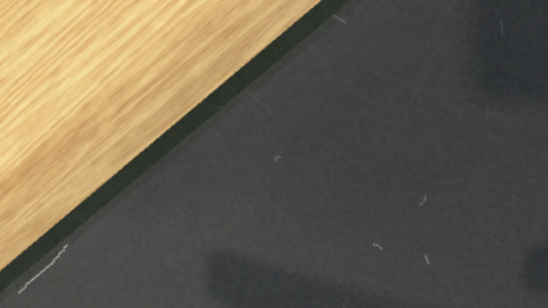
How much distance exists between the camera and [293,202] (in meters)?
0.18

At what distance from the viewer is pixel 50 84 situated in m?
0.87

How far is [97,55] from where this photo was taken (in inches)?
34.44

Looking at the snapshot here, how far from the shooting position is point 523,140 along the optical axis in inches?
7.54

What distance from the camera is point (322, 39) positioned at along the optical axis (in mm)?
174

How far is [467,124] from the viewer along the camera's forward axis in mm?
187

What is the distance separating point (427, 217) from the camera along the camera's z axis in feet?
0.63
